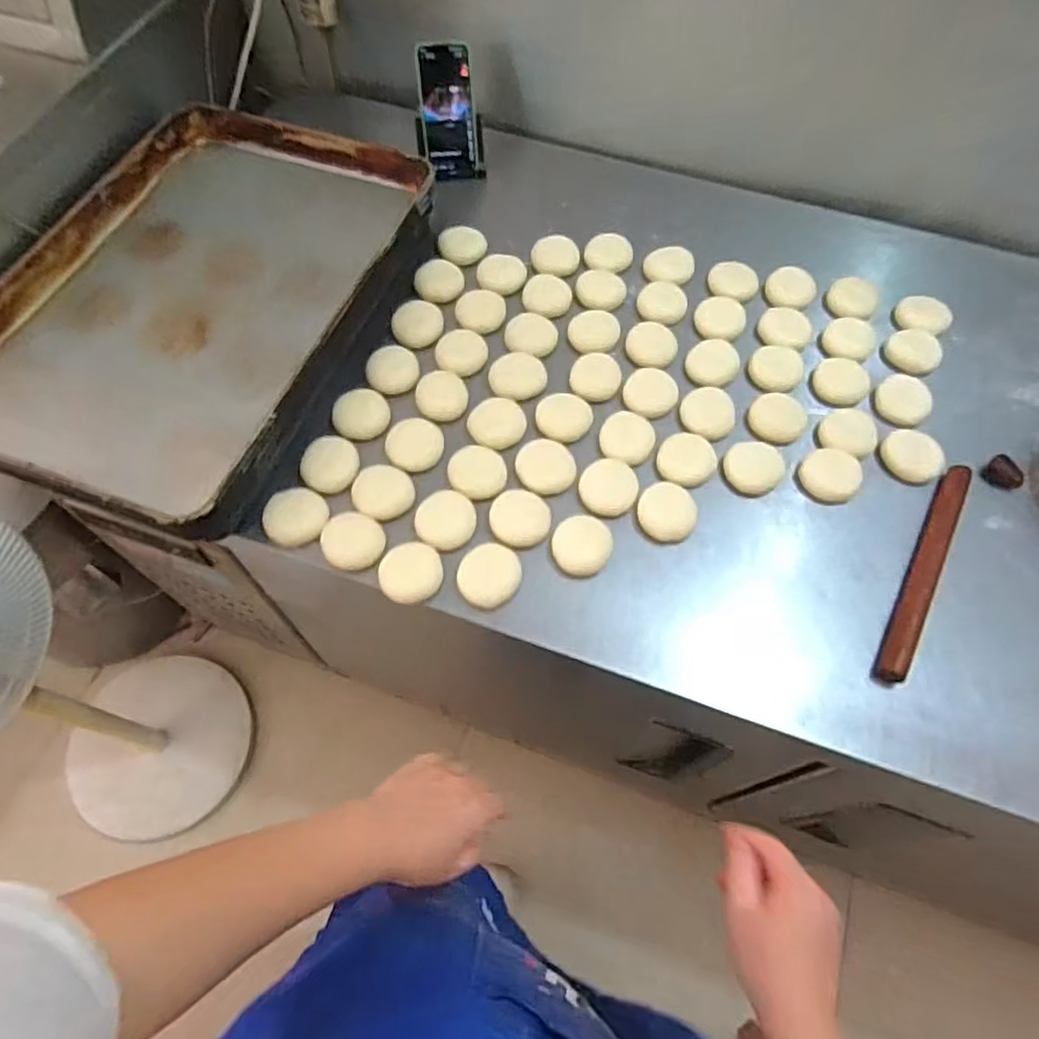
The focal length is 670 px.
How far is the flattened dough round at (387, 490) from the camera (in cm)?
74.6
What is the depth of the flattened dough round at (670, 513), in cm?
73.7
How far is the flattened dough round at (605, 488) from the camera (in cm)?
75.3
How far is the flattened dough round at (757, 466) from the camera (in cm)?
76.7
